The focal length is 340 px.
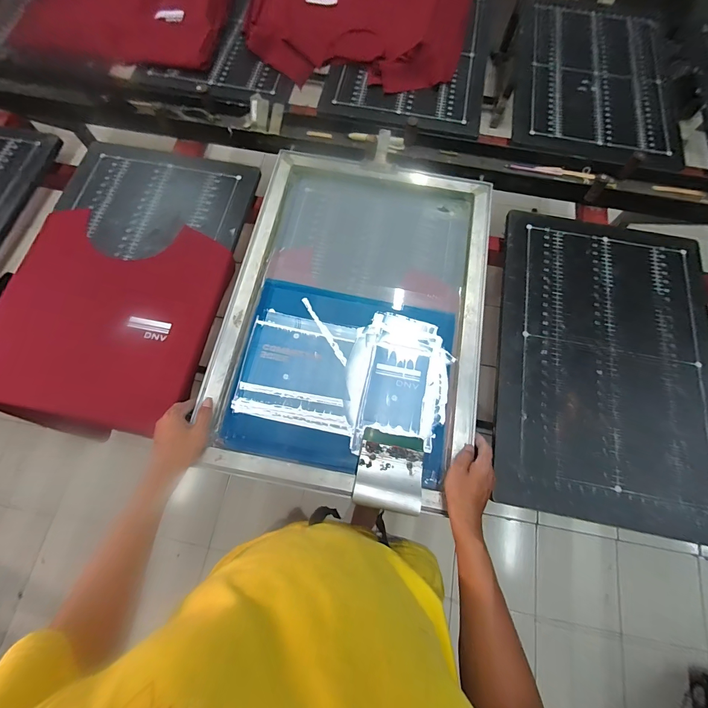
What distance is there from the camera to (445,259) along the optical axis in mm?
674

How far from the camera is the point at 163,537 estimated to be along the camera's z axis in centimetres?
119.1

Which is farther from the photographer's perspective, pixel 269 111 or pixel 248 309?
pixel 269 111

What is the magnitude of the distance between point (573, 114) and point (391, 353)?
76.2cm

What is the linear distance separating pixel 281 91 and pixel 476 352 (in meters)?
0.782

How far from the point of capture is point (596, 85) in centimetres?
84.3

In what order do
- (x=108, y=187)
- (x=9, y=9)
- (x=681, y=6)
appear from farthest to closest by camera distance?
(x=681, y=6) > (x=9, y=9) > (x=108, y=187)

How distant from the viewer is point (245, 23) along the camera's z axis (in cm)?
85.5

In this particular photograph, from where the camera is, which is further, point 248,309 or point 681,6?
point 681,6

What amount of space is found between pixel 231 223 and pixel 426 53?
2.047 feet

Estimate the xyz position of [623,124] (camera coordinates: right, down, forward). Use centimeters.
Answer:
(65.4, -55.6, 81.4)

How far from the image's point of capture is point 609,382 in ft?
1.979

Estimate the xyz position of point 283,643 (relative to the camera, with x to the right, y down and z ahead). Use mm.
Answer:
(-55, 224, 260)

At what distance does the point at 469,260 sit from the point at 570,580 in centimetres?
120.0

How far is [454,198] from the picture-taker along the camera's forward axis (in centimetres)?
71.3

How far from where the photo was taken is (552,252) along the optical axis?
68.5 centimetres

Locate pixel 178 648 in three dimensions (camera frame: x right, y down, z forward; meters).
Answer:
(-0.127, 0.213, 0.243)

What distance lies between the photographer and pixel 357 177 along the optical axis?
0.716 metres

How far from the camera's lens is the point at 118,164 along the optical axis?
2.435ft

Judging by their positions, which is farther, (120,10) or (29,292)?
(120,10)

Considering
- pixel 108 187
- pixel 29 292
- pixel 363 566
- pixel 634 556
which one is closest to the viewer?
pixel 363 566

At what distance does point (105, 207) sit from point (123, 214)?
0.055m

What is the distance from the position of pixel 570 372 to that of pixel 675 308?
26.2 centimetres
